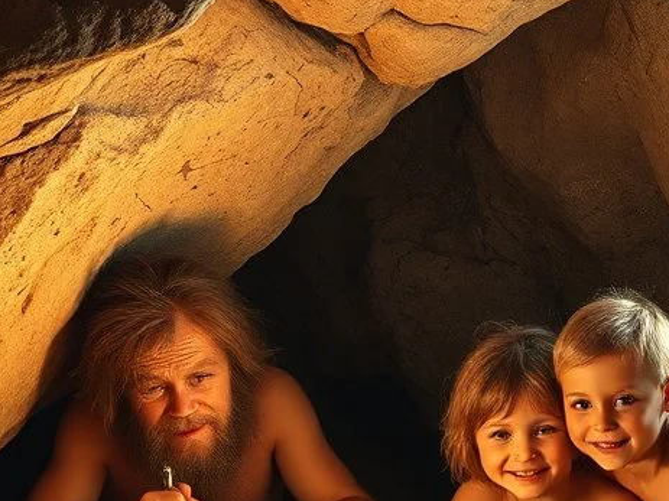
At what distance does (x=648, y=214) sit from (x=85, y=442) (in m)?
2.00

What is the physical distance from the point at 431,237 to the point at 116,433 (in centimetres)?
146

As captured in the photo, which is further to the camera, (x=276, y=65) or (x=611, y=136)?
(x=611, y=136)

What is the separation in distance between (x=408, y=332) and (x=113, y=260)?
1.46 metres

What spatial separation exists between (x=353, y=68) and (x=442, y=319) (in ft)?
5.35

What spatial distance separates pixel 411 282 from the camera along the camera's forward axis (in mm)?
6084

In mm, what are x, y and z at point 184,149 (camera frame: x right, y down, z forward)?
(-395, -265, 4481)

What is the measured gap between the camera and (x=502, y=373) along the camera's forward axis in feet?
16.0

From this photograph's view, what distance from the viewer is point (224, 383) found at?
521 centimetres

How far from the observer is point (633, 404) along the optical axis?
468cm

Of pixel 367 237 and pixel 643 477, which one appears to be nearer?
pixel 643 477

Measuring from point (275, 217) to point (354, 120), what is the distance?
0.53 metres

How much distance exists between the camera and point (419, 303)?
20.0 ft

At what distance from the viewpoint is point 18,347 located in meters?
4.59

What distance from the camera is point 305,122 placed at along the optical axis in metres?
4.74

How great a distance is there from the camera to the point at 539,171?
562 cm

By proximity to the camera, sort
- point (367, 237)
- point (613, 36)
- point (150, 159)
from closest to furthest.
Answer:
point (150, 159)
point (613, 36)
point (367, 237)

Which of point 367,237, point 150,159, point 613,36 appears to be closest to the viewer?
point 150,159

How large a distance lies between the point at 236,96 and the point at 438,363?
2010 millimetres

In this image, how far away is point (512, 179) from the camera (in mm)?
5898

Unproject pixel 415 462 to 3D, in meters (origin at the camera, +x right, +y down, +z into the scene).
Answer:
(0.33, 0.86, 6.81)

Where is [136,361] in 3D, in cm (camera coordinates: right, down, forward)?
(-58, 33, 497)
